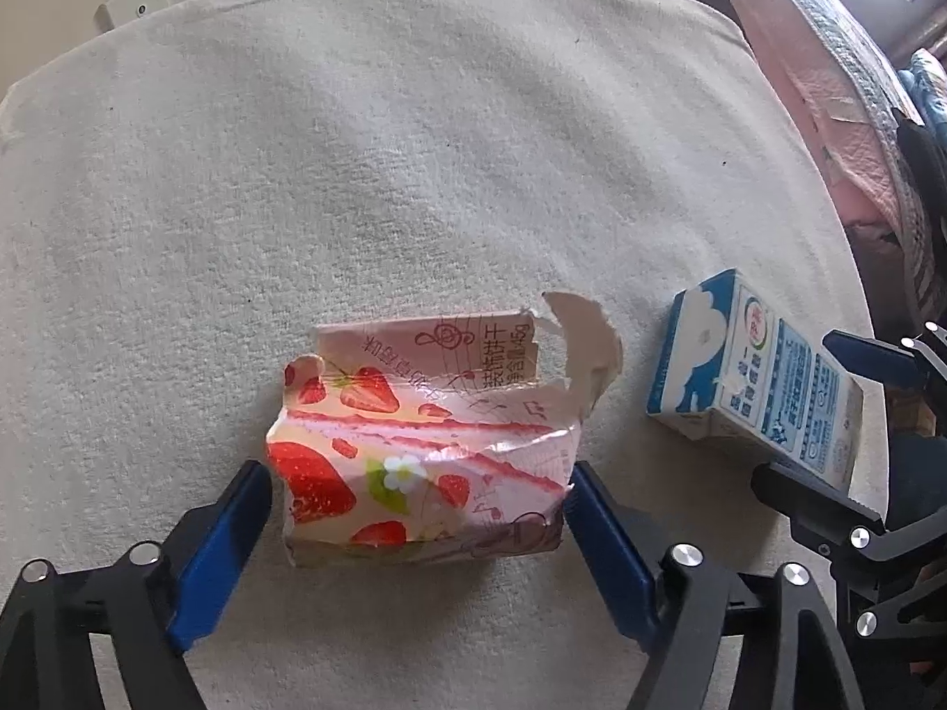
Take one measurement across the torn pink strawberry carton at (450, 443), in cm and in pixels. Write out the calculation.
Real size ~ 6.1 cm
Opposite edges: (431, 317), (468, 557)
Size in the image = sqrt((468 - 431)**2 + (557 - 317)**2) = 243 px
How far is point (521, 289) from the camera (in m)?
0.14
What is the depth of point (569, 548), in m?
0.13
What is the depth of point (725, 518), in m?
0.14
